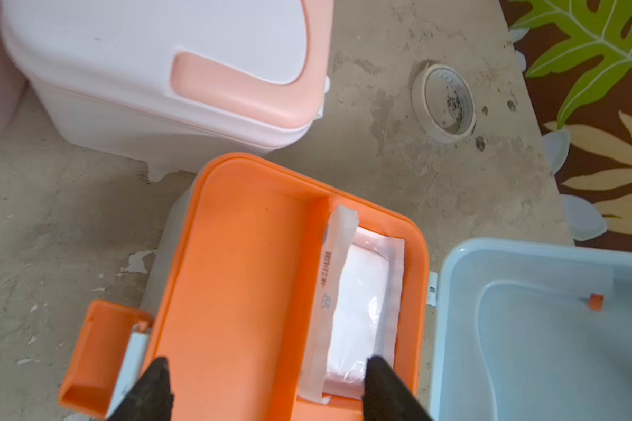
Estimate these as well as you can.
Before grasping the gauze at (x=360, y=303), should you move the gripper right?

yes

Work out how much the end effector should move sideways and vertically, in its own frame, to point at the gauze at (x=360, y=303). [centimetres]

5.8 cm right, then 8.3 cm down

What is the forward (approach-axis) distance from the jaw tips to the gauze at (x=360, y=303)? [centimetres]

10.7 cm

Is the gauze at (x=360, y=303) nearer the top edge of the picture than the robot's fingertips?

yes

